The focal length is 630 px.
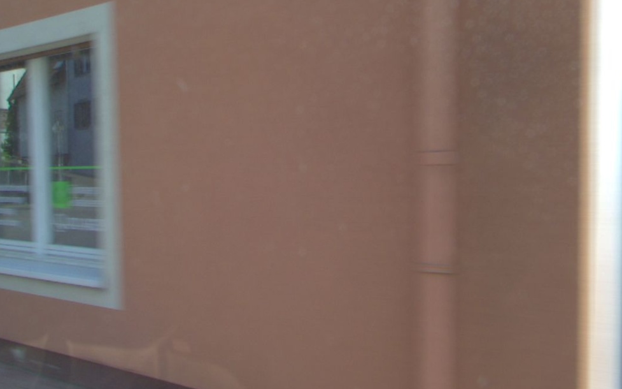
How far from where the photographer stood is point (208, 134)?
10.4 feet

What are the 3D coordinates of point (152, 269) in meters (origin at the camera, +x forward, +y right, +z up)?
(3.43, -0.89, -0.40)

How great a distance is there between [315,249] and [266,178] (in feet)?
1.39

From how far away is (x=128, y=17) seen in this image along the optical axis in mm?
3415

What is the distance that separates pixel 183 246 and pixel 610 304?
460 centimetres

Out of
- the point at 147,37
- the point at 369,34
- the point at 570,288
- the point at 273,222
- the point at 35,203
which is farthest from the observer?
the point at 570,288

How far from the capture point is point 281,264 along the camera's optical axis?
9.69 ft

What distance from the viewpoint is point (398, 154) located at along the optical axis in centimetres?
264

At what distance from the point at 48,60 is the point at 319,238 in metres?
2.21

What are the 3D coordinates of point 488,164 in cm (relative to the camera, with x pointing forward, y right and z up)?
(324, 88, 15)

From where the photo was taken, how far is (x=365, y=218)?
2729 mm

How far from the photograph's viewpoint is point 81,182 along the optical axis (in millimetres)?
3703

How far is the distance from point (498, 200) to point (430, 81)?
960 millimetres

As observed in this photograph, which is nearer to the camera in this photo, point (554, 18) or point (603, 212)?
point (554, 18)

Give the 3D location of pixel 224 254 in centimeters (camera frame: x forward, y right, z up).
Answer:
(315, -44, -29)

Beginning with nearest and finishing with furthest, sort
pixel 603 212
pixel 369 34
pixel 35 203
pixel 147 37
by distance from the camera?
1. pixel 369 34
2. pixel 147 37
3. pixel 35 203
4. pixel 603 212

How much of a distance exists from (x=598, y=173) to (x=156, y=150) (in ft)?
13.6

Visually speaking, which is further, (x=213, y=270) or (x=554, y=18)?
(x=554, y=18)

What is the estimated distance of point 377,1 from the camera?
2.65 metres

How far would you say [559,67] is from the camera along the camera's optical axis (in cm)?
461

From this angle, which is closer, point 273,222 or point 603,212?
point 273,222

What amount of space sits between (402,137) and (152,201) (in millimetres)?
1505

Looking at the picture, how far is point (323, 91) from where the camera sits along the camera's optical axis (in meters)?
2.82
